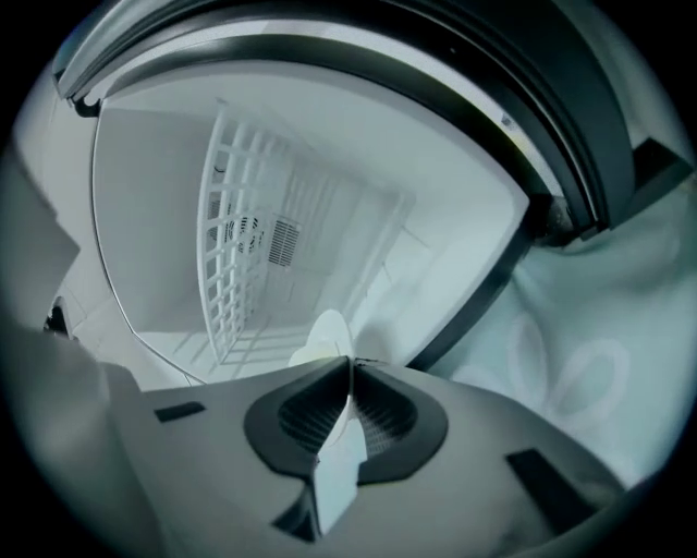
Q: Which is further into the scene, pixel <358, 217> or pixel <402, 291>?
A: Pixel <358, 217>.
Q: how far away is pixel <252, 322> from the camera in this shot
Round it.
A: 32 centimetres.
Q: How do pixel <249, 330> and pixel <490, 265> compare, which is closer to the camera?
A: Pixel <490, 265>.
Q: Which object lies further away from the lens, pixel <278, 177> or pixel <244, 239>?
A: Pixel <278, 177>.
